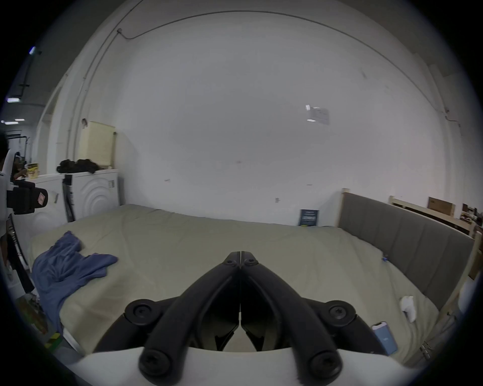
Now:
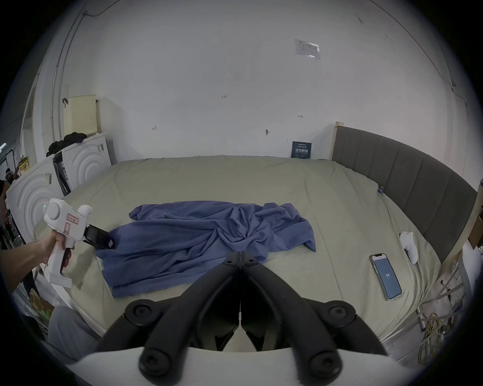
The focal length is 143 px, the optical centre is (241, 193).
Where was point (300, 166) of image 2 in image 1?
[309, 238]
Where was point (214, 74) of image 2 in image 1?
[232, 137]
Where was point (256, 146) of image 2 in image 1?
[266, 214]
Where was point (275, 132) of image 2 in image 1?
[284, 200]
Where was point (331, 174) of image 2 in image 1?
[338, 246]
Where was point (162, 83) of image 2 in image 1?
[180, 137]
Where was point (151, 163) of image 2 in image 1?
[161, 217]
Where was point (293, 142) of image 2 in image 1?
[301, 210]
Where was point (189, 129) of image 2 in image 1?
[201, 189]
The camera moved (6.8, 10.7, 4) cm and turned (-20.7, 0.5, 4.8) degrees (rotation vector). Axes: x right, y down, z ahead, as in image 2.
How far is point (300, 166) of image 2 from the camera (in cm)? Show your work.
Same point in image 1: (309, 238)
Lens distortion: too large to triangulate
Depth by eye: about 82.4 cm
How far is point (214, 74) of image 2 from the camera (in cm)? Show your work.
Same point in image 1: (232, 137)
Lens distortion: too large to triangulate
Depth by eye: about 83.6 cm
